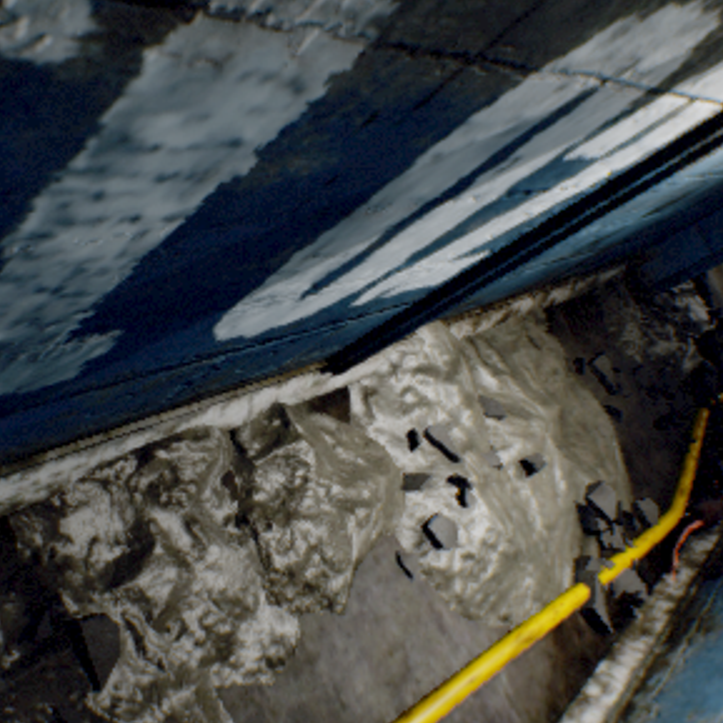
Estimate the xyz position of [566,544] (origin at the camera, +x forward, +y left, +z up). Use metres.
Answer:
(3.74, -0.90, -0.83)

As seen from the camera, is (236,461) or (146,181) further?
(236,461)

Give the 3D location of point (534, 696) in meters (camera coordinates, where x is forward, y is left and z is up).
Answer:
(3.18, -0.65, -1.31)

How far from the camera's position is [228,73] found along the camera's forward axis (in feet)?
2.27

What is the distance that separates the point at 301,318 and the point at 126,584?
0.86 meters

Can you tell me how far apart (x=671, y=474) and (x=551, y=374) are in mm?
1335

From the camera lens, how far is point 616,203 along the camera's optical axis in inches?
91.5

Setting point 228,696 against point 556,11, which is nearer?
point 556,11

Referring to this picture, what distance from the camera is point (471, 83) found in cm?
102

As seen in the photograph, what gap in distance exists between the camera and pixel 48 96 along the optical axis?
0.58m

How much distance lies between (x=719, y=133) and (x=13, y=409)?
5.93 ft

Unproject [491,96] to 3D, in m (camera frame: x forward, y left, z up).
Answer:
(1.10, -0.17, 0.35)

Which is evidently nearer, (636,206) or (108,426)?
(108,426)

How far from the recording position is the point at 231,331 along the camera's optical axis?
1.66m

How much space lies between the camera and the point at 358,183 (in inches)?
45.9

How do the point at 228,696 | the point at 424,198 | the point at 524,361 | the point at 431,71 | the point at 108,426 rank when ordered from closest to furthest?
the point at 431,71
the point at 424,198
the point at 108,426
the point at 228,696
the point at 524,361

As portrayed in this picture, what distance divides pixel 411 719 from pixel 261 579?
0.71 metres

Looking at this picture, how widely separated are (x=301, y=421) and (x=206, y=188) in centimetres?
195

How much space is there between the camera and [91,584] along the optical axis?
78.0 inches

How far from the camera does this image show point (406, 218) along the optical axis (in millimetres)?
1506

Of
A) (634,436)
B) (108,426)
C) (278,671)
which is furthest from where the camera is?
(634,436)

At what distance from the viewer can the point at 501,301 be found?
4087mm

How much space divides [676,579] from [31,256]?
4176 millimetres
